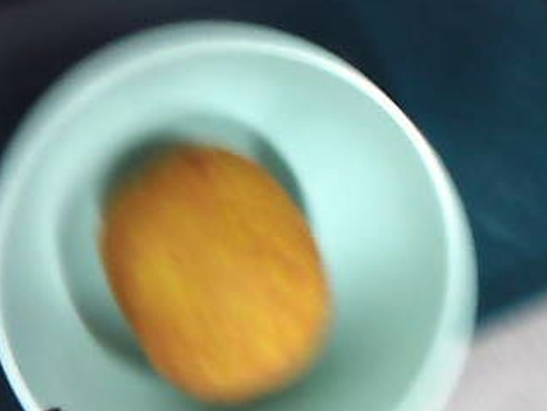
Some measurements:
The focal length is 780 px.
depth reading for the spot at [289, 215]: 23 centimetres
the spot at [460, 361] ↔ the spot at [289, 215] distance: 9 centimetres
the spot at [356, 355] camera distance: 23 centimetres
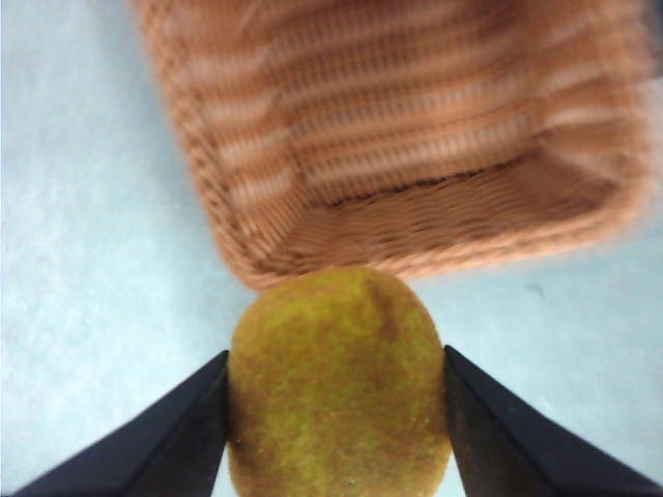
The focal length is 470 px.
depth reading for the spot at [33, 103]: 30 centimetres
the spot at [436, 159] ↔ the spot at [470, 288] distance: 8 centimetres
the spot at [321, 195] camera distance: 27 centimetres
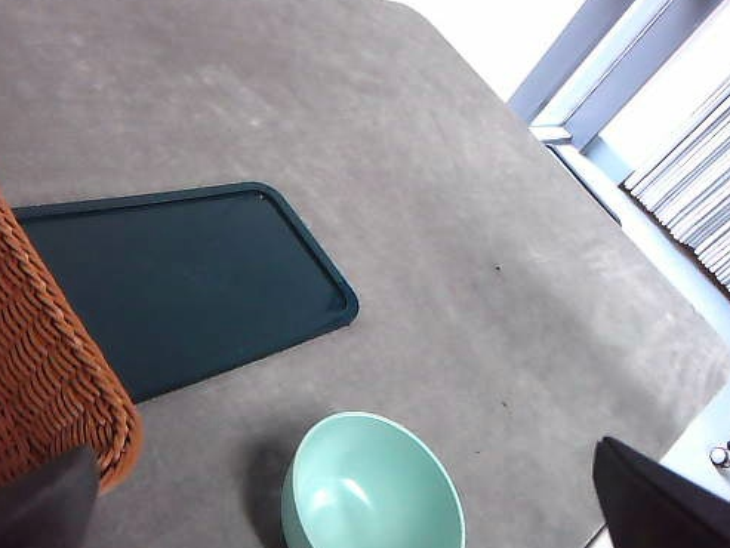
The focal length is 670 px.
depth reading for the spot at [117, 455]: 32 centimetres
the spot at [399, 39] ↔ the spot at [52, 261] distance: 75 centimetres
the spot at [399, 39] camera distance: 106 centimetres
